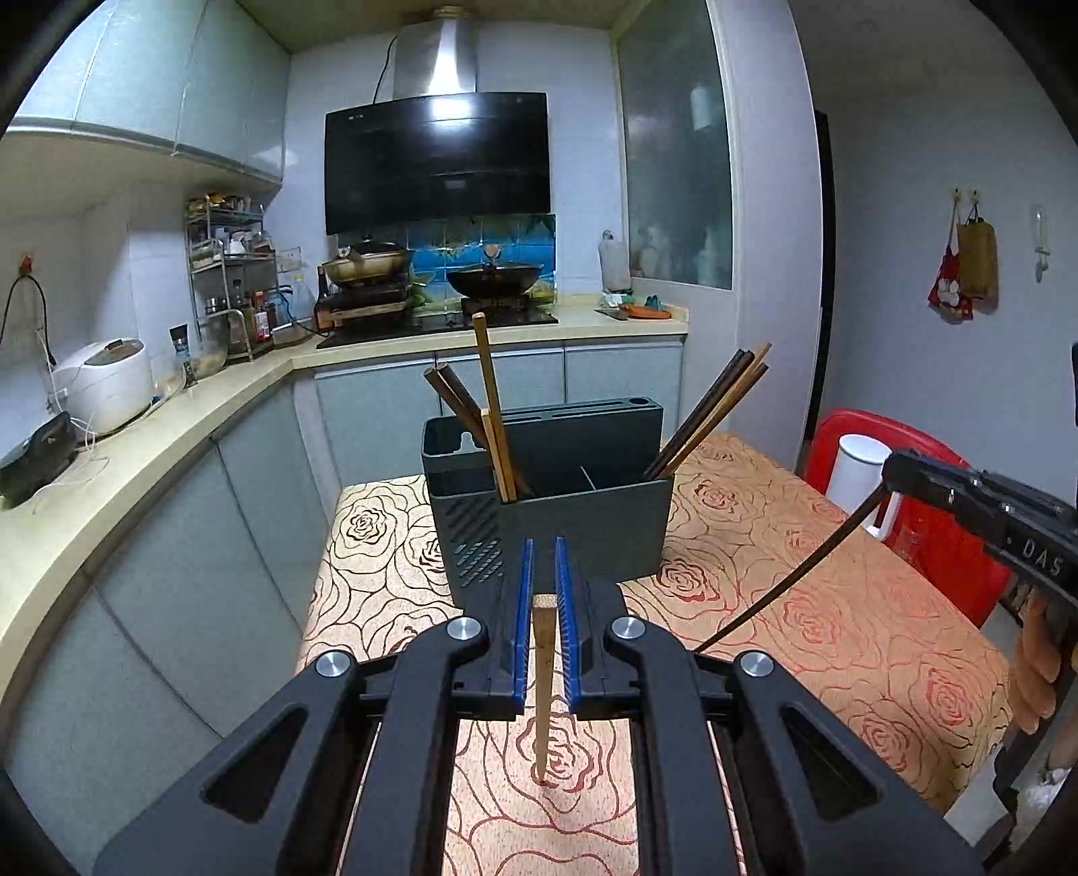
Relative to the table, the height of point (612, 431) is 6 inches.
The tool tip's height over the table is 8 inches.
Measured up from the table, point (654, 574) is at 0 inches.
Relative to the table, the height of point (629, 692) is 9 inches.
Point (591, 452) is 5 inches above the table.
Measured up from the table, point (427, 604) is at 0 inches.
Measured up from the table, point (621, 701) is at 9 inches.
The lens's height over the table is 11 inches.
